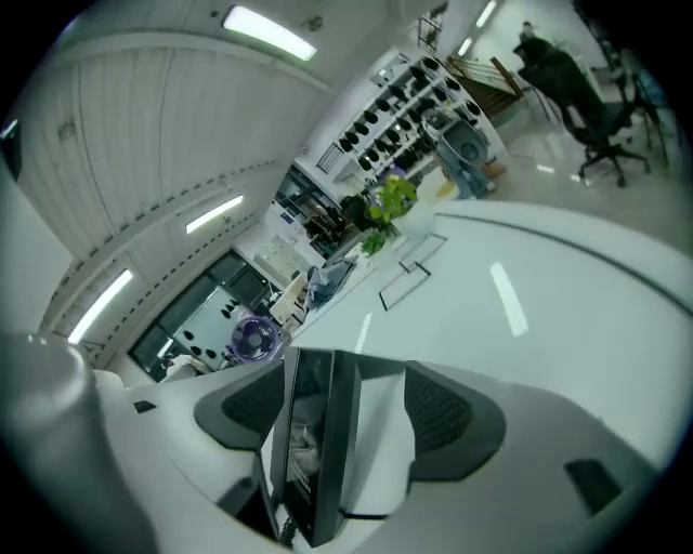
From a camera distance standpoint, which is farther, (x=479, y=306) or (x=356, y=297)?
(x=356, y=297)

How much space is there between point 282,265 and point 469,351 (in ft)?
13.401

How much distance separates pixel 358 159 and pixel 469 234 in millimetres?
2809

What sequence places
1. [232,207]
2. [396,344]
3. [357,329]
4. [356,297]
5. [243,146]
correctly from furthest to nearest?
1. [232,207]
2. [243,146]
3. [356,297]
4. [357,329]
5. [396,344]

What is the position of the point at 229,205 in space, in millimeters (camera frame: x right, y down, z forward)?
(-1916, -1271, 2280)

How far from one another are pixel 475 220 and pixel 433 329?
0.214 metres

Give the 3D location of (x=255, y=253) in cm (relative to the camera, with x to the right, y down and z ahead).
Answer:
(-226.5, -69.1, 388.3)

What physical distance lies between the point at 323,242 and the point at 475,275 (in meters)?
5.153

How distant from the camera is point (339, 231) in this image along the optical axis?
17.988 feet

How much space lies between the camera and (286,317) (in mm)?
2848

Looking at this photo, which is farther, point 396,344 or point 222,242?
point 222,242

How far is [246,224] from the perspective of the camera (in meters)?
3.933

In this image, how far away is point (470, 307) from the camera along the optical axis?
0.513ft

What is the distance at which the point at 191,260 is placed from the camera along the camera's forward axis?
2797mm

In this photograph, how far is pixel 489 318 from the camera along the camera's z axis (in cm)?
13.0

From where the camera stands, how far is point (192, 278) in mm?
2870

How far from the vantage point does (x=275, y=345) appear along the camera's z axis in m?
0.496
